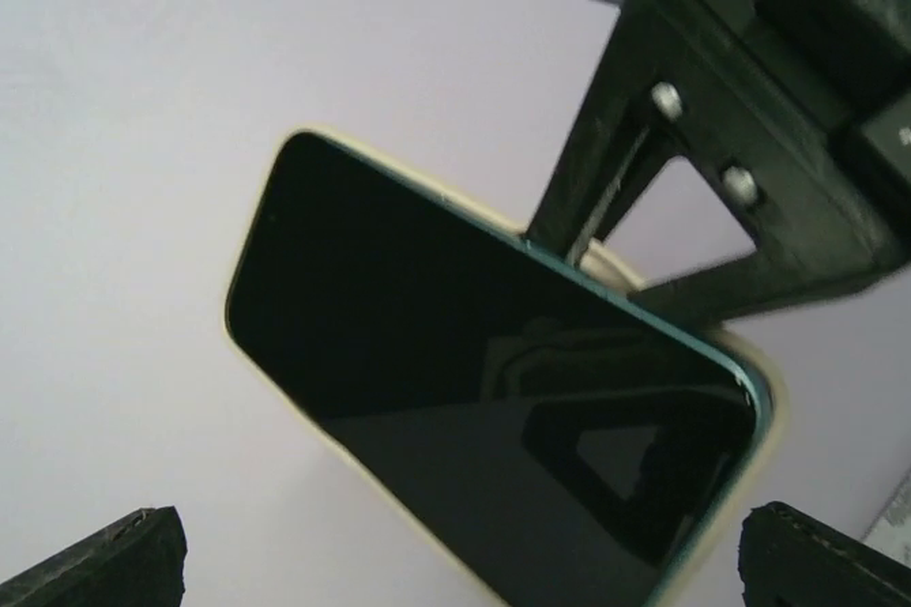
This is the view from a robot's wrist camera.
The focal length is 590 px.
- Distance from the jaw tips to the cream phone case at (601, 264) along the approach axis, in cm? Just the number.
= 5.6
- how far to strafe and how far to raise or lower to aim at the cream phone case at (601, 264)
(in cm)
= right: 3.2; up: 2.7
